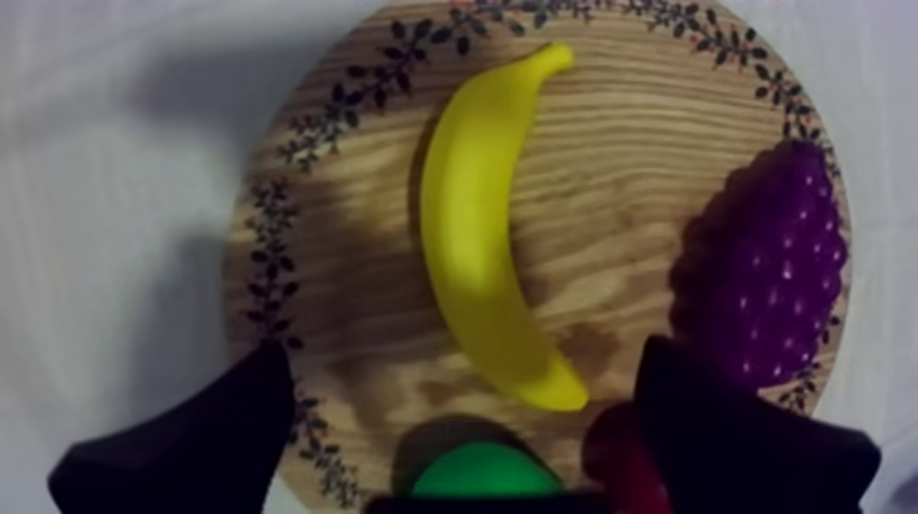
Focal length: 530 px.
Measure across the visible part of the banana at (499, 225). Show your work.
Physical span ≈ 13.3 cm
Edge pixels: (493, 68), (507, 397)
Span in the image = sqrt((507 - 493)^2 + (397 - 68)^2) = 329 px
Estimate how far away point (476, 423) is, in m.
0.243
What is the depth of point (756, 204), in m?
0.211
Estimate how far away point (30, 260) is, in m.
0.205
